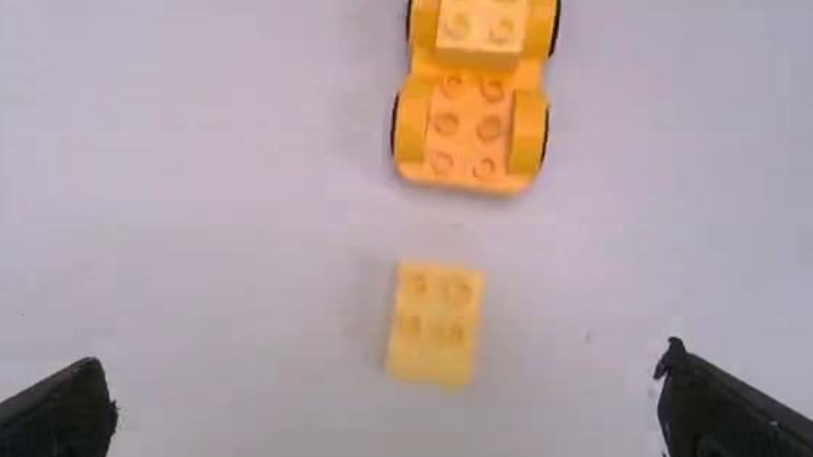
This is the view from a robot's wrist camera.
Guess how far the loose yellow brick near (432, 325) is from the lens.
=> The loose yellow brick near (432, 325) sits 8 inches from the camera.
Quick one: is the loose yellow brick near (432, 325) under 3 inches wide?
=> yep
